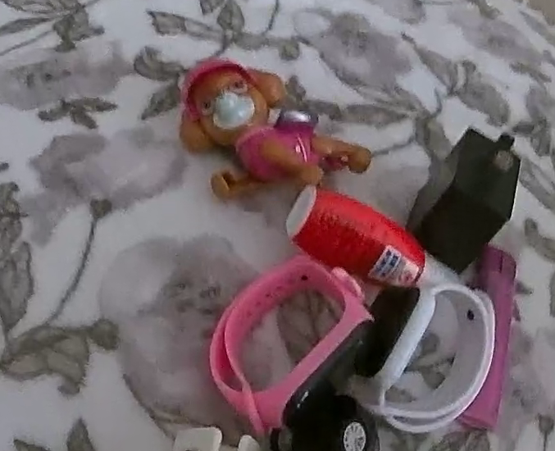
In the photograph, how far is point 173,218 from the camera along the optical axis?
20.2 centimetres

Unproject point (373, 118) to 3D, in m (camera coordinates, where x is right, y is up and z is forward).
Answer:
(0.050, 0.056, 0.252)

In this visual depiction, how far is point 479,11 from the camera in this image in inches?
13.57

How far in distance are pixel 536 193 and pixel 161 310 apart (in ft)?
0.676

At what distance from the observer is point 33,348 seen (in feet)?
0.539

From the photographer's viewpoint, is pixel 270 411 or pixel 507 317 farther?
pixel 507 317

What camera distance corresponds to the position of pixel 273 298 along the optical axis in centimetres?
18.6

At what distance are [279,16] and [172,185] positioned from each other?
14.2 centimetres

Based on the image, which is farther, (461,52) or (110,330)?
(461,52)

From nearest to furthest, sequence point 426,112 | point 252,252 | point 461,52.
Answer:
point 252,252
point 426,112
point 461,52

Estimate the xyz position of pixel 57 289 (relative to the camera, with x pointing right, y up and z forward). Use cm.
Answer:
(-8.3, -2.2, 17.8)

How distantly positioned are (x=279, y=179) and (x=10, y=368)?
5.02 inches

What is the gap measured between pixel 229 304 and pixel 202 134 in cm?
7.5

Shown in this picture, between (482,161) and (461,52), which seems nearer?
(482,161)

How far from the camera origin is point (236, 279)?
0.632 ft

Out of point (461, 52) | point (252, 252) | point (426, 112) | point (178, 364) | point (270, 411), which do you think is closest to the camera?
point (270, 411)

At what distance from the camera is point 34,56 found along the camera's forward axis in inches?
9.61

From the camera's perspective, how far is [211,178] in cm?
20.6

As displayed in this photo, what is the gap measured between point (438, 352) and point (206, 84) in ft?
0.472

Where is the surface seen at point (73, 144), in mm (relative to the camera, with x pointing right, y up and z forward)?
(-90, 40, 215)

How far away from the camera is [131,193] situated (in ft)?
0.674

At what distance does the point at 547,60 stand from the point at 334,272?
0.287 meters

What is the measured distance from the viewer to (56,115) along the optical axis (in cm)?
22.3
